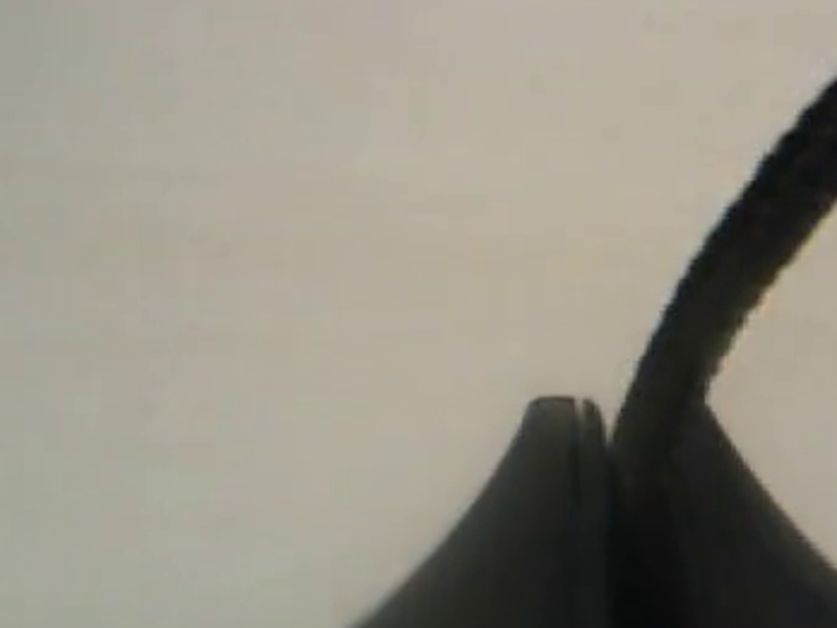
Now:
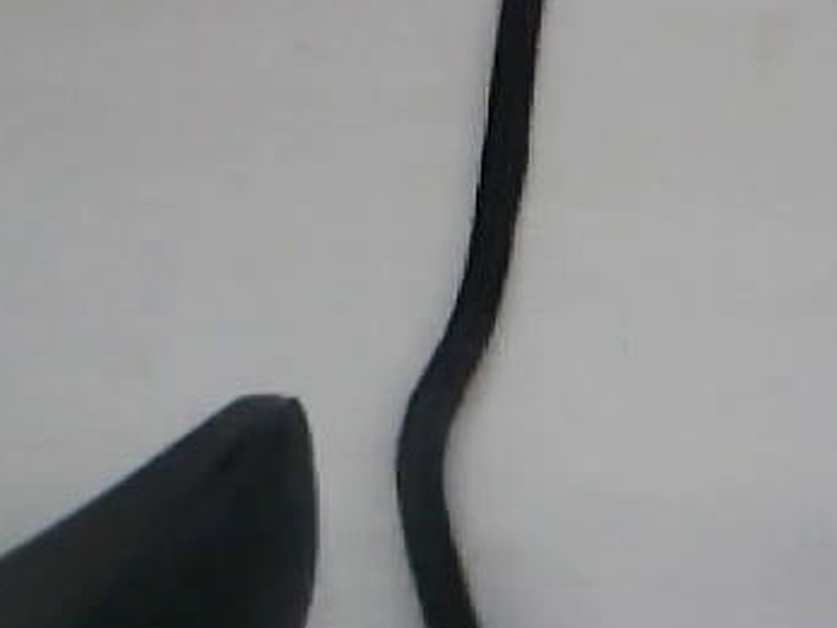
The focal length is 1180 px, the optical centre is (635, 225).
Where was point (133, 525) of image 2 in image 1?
on the gripper
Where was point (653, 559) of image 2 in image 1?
out of view
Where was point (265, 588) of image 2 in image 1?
on the gripper
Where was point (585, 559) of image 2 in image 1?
out of view
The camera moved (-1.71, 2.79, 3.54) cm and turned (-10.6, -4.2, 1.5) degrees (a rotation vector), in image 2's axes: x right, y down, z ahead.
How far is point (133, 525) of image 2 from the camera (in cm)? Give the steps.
In image 1: it moves with the camera, so can't triangulate
Depth by eye ≈ 8.7 cm
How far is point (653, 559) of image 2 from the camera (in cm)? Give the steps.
In image 1: out of view, so can't triangulate
Depth by eye ≈ 17.3 cm
